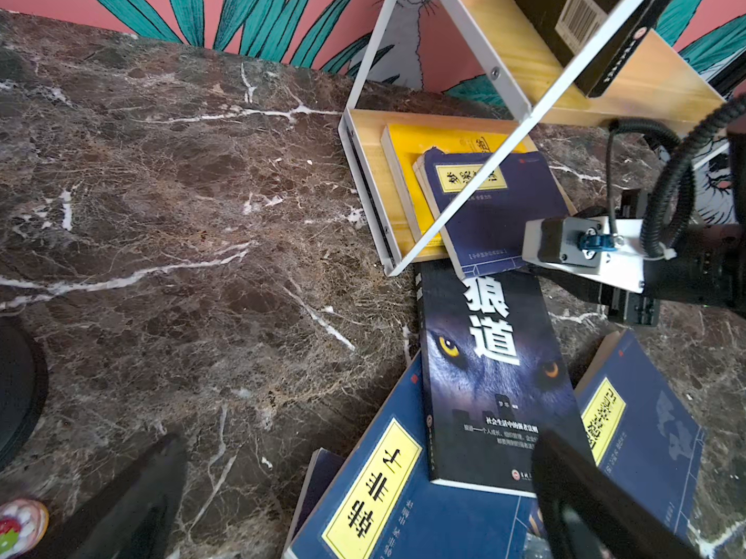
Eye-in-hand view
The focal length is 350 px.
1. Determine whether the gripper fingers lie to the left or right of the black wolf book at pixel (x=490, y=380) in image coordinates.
left
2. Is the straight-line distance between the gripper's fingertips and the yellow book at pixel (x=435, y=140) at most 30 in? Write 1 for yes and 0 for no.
1
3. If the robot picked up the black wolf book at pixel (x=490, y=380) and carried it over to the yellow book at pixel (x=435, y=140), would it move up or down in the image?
up
